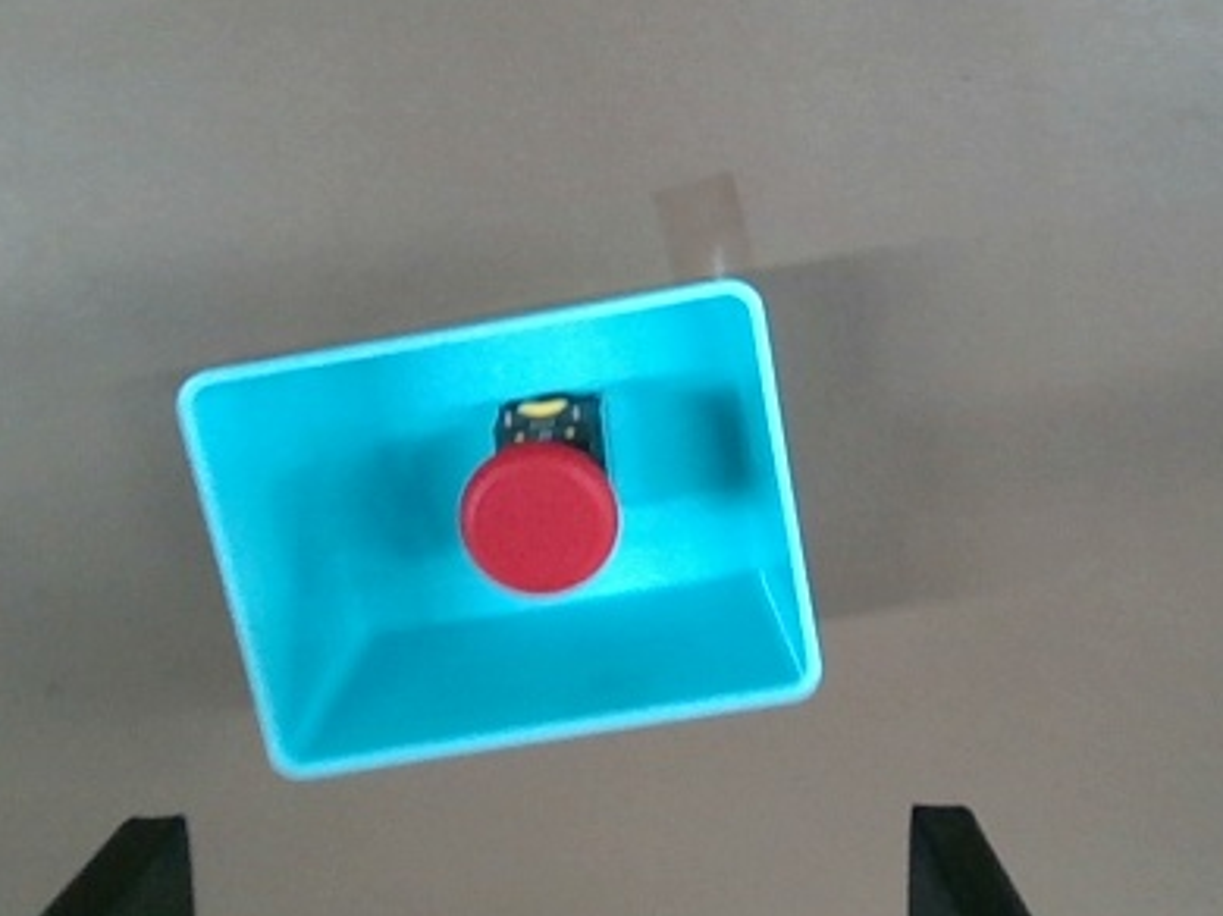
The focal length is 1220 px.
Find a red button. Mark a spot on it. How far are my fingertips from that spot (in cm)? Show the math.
Where the fingertips would meet: pixel (557, 840), depth ≈ 16.4 cm
Red button: pixel (537, 522), depth ≈ 29.1 cm
Ahead = object depth - fingertip depth = 29.1 - 16.4 = 12.7 cm
Right of the fingertips ≈ -1.3 cm
Down from the fingertips ≈ -2.8 cm
Total distance = √(ahead² + right² + down²) = √(12.7² + (-1.3)² + (-2.8)²) = 13.1 cm
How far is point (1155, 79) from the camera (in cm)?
34.7
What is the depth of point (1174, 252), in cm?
35.7
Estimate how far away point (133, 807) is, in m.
0.395
